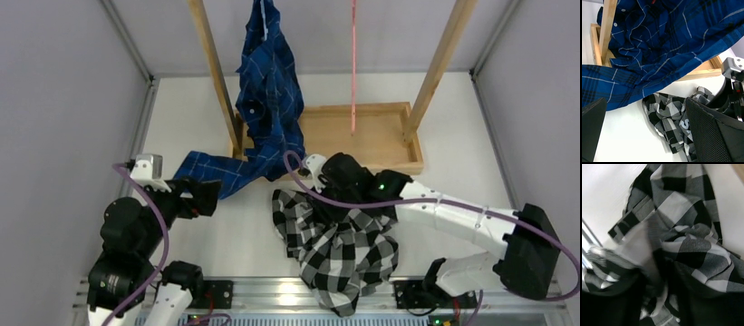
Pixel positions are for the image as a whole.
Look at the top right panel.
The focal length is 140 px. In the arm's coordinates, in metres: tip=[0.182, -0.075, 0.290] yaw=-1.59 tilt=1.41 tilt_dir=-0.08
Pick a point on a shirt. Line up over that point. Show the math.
Shirt: at (676, 114)
Spot straight below the gripper: (611, 137)
Offset right in the picture ≈ 0.196 m
Offset up in the picture ≈ 0.076 m
Picture right, in the arm's axes = (cos(yaw), sin(yaw)) = (cos(-1.59), sin(-1.59)) = (-0.019, -1.000)
Picture up, in the arm's axes = (-sin(yaw), cos(yaw)) = (1.000, -0.019)
Move = offset right × picture right + offset up × picture up = 0.196 × (-0.019, -1.000) + 0.076 × (1.000, -0.019) = (0.072, -0.197) m
Target = tip + move = (0.182, -0.075) + (0.072, -0.197) = (0.254, -0.272) m
Length of the move = √(0.072² + (-0.197)²) = 0.210 m
Lined up to begin with (within 0.02 m)? 0.210 ≥ 0.02, so no
